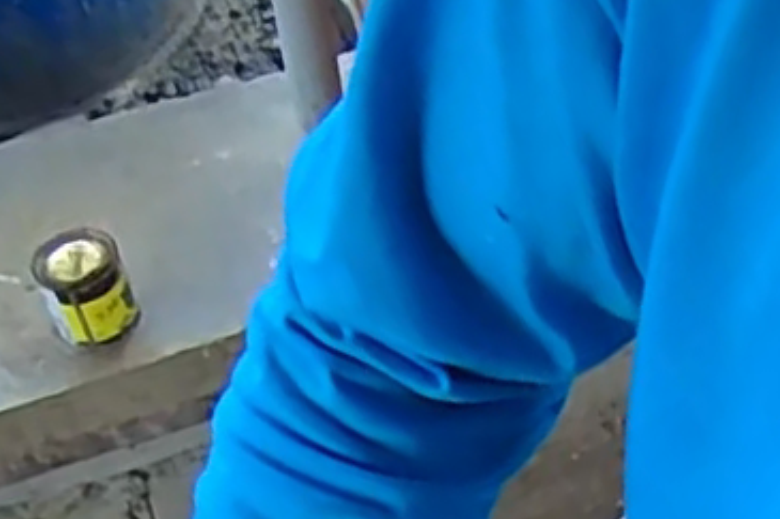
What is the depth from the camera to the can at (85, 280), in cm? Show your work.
Opposite edges: (64, 231), (104, 346)
Physical size across the line of sight ≈ 10.2 cm
Size in pixels = √((104 − 64)² + (346 − 231)²) = 122 px
Focal length ≈ 1270 px
Distance = focal length × physical size ÷ size in pixels = 1270 × 10.2 ÷ 122 = 106.2 cm
